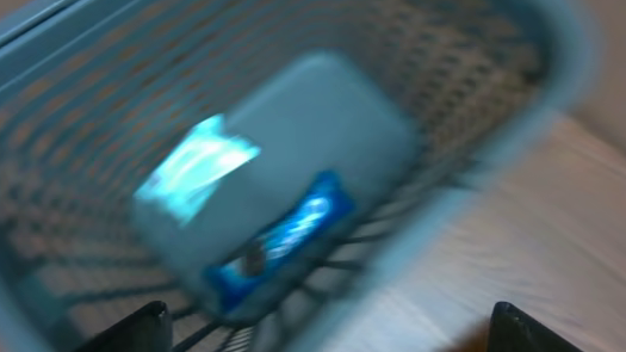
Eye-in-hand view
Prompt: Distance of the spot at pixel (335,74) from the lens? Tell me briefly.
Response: 552 millimetres, roughly.

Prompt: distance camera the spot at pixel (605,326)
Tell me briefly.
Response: About 487 millimetres from the camera.

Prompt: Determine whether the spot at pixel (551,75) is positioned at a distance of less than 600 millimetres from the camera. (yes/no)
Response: Yes.

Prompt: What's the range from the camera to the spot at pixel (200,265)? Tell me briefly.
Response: Somewhere near 469 millimetres.

